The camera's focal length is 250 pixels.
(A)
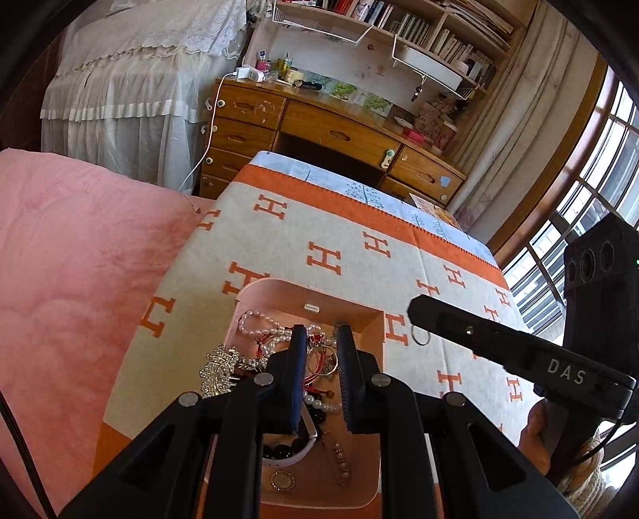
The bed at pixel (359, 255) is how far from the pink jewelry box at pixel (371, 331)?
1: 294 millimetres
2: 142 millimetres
2
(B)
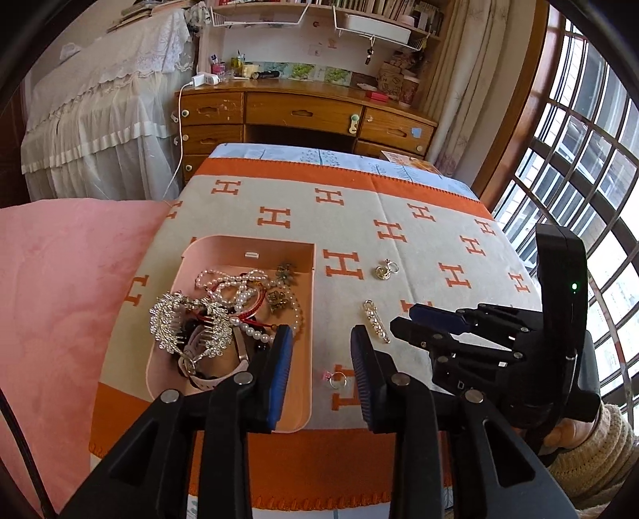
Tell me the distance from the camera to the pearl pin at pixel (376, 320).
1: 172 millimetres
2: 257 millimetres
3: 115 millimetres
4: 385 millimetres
2
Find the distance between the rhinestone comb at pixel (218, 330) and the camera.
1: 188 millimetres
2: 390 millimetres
1
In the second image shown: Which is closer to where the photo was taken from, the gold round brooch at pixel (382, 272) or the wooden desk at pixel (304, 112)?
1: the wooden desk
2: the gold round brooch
2
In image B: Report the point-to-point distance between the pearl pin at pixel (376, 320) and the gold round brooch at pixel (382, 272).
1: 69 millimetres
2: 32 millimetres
1
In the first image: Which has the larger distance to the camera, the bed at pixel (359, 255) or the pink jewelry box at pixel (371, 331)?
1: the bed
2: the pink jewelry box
1
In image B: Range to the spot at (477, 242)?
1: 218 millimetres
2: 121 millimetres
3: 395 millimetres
3
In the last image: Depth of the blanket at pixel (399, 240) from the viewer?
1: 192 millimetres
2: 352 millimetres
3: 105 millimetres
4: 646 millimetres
2
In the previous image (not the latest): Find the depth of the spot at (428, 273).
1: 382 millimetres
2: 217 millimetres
1
